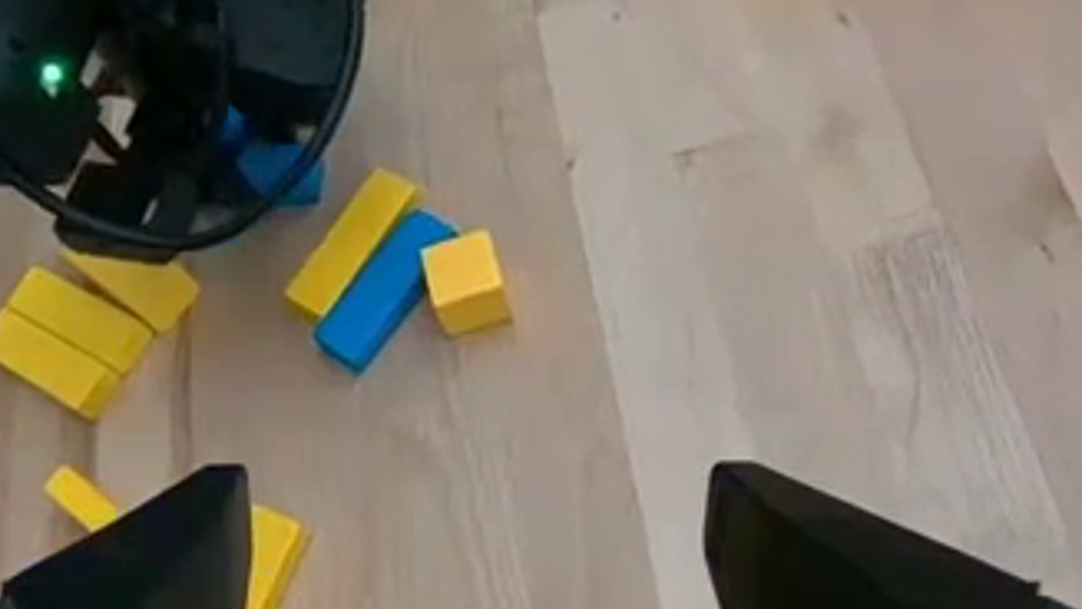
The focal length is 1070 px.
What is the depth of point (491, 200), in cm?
49.2
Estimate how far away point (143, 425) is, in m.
0.490
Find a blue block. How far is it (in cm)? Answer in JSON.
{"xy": [375, 302], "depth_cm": 46.8}
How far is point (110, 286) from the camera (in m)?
0.504
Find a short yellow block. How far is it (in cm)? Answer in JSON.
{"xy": [31, 352], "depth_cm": 50.9}
